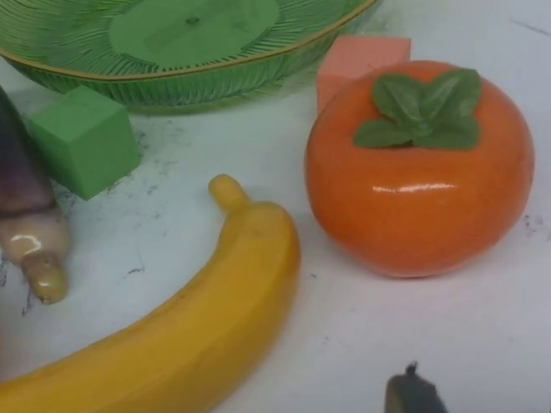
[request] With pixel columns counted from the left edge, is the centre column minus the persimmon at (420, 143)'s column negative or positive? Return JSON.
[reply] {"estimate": "negative"}
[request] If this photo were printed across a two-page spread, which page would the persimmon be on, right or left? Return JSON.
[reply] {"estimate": "right"}
